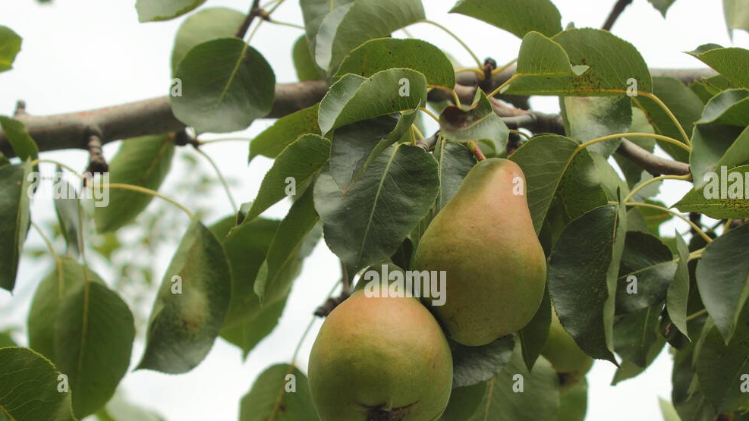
Ignore everything else; how wide is the ripe pear at (x=485, y=256)? Answer in mm. Return JSON. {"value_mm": 54}
Work out how long the ripe pear at (x=485, y=256) is. Answer in mm. Return JSON. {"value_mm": 78}
What's the camera depth reading for the ripe pear at (x=485, y=256)? Answer in mm. Return JSON. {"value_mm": 545}
